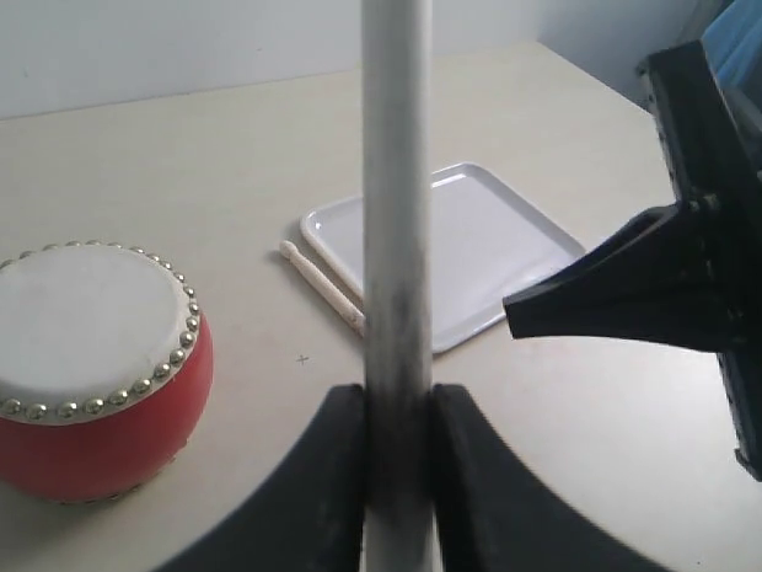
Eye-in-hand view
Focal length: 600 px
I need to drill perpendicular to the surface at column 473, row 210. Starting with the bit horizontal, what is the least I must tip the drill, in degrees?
89
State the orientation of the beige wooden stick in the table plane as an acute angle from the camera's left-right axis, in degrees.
47
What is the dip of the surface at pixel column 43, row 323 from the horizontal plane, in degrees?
0
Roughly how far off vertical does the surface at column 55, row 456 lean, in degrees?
9
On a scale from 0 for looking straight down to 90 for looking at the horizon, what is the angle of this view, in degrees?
46
